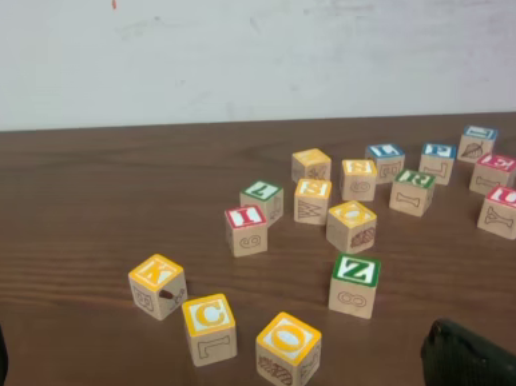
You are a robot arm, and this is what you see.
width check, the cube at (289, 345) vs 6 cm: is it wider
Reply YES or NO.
NO
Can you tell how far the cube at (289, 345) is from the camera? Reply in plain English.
Looking through the camera, the cube at (289, 345) is about 25.3 cm away.
